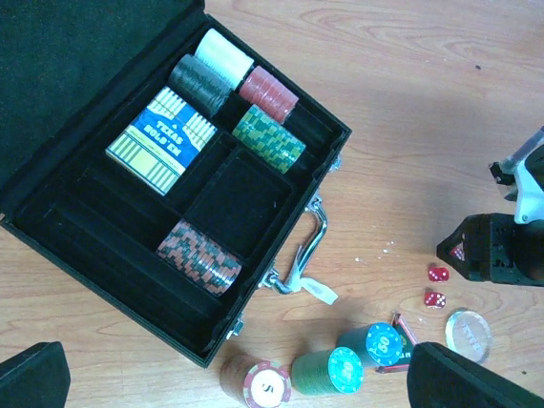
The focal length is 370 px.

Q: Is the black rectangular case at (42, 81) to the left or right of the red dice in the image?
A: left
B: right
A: A: left
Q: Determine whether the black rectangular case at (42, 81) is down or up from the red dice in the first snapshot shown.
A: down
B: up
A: B: up
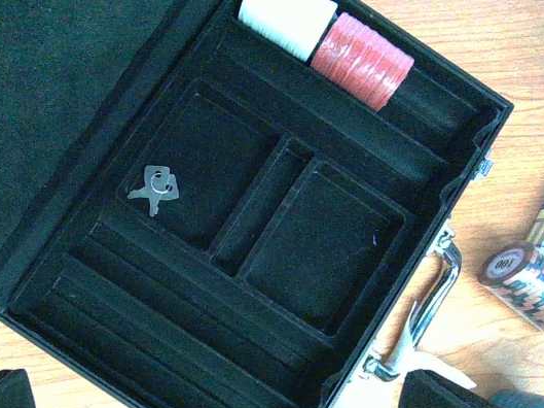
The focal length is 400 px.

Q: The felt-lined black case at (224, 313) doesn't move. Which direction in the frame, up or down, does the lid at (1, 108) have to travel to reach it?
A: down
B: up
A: A: down
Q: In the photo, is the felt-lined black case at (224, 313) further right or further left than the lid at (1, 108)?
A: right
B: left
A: A: right
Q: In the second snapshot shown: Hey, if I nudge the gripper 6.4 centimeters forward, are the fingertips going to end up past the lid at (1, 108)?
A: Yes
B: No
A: B: No
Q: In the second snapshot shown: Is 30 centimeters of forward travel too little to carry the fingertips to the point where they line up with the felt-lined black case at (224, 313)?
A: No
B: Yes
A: A: No
